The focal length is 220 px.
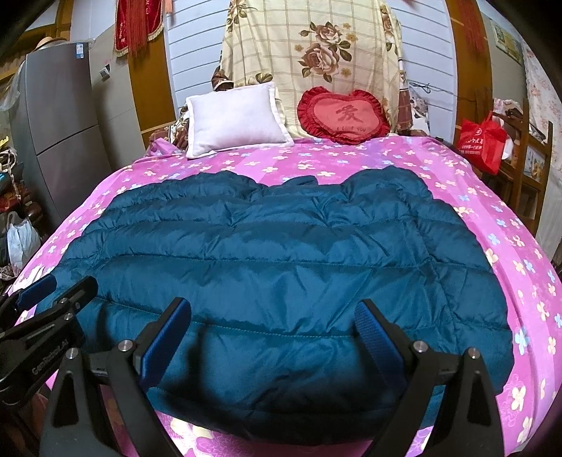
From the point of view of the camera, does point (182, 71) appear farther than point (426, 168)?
Yes

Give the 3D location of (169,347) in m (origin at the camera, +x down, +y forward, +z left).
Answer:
(0.049, 0.082, 0.047)

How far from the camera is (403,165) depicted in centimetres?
54.0

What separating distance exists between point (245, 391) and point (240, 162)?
2.033 feet

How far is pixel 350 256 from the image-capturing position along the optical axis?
0.162 metres

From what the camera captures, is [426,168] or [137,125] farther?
[137,125]

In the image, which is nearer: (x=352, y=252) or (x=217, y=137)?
(x=352, y=252)

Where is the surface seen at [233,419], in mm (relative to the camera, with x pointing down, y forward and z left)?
(104, 91, 22)

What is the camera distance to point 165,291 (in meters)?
0.142

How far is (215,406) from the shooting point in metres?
0.096

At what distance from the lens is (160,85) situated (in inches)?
38.25

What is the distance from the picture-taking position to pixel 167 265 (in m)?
0.162

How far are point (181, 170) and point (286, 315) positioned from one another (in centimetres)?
65.9

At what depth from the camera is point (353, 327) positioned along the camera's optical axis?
0.414ft

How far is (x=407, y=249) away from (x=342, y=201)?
0.090m

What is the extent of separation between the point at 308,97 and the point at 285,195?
93.0cm

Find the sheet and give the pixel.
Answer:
(492, 197)

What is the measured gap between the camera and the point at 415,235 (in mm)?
169
